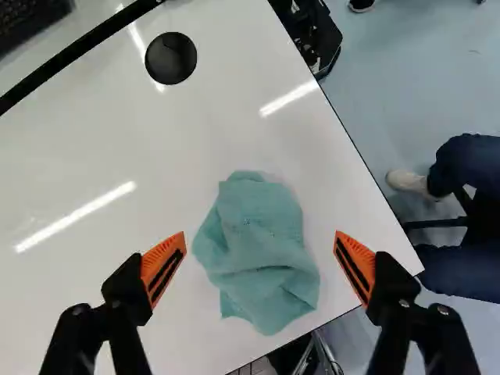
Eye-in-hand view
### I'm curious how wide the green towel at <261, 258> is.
150 mm

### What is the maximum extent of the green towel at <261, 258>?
232 mm

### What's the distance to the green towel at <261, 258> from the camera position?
234 mm

